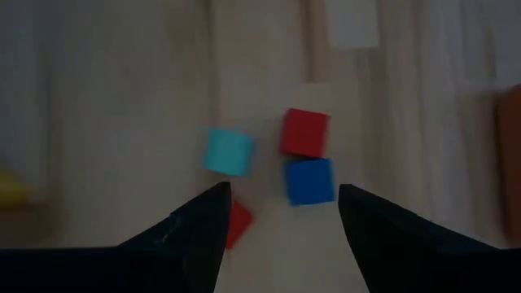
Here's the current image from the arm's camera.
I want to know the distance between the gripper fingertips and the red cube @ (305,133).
around 0.080 m
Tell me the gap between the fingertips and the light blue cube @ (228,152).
around 0.091 m
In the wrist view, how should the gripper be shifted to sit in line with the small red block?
left by 0.029 m; down by 0.060 m
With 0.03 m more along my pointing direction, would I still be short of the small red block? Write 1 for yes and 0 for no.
1
